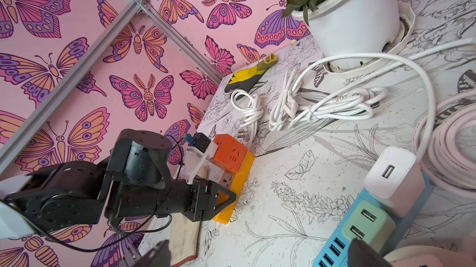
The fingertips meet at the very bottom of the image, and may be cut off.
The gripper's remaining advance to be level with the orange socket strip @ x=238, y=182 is 27.2 cm.
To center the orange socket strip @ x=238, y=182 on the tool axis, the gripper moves 4.8 cm to the left and 16.3 cm down.
